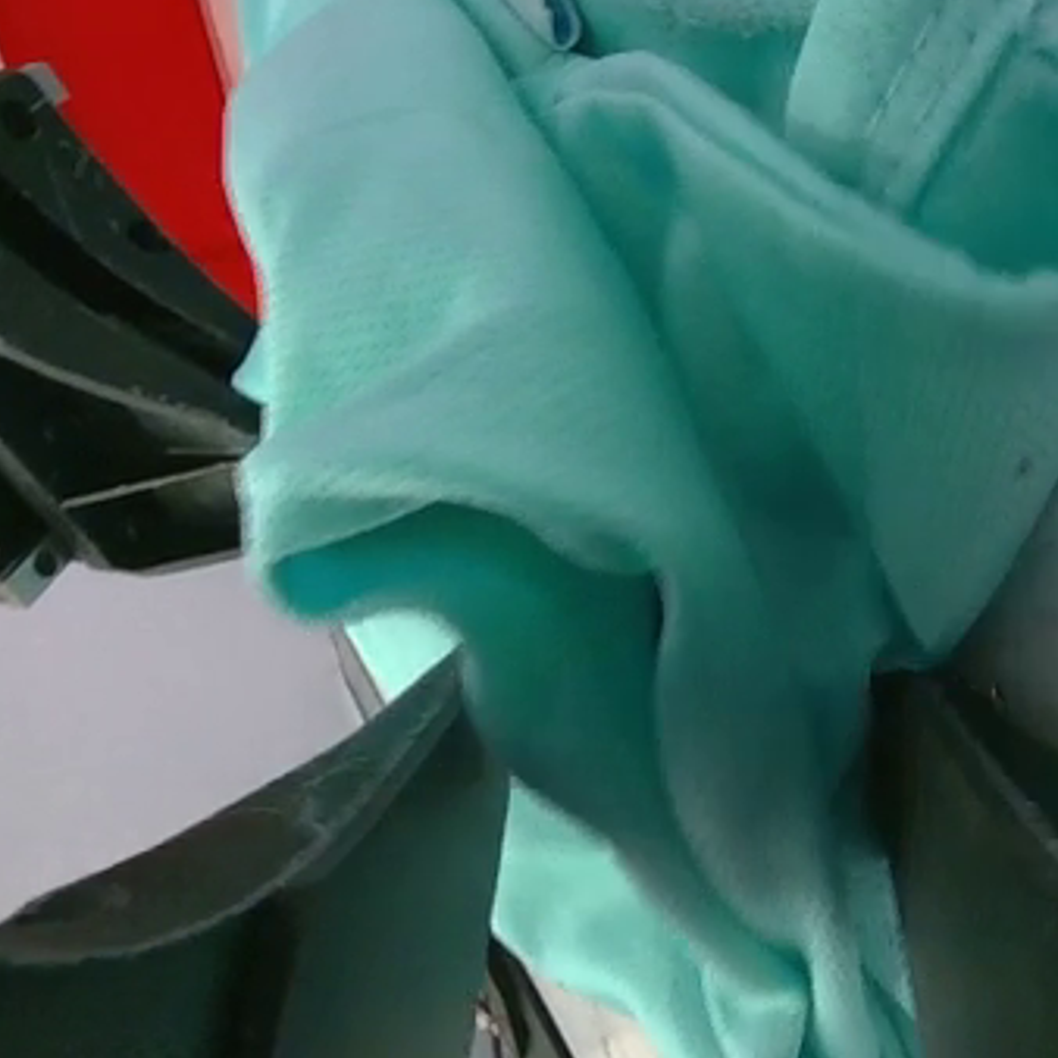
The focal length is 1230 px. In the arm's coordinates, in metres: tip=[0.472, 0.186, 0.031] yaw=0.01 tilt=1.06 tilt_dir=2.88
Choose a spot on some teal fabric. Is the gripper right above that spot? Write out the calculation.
Teal fabric: pixel (696, 333)
Going straight down, the gripper lands at: (854, 595)
Error right in the image ≈ 0.001 m
Error up in the image ≈ 0.046 m
Image right, in the arm's axes = (cos(yaw), sin(yaw)) = (cos(0.01), sin(0.01)) = (1.000, 0.010)
Image up, in the arm's axes = (-sin(yaw), cos(yaw)) = (-0.010, 1.000)
Move = error right · image right + error up · image up = 0.001 · (1.000, 0.010) + 0.046 · (-0.010, 1.000) = (0.001, 0.046) m
New position = tip + move = (0.472, 0.186) + (0.001, 0.046) = (0.473, 0.232) m
Length of the move = √(0.001² + 0.046²) = 0.046 m
Lined up (within 0.02 m)? 0.046 ≥ 0.02, so no
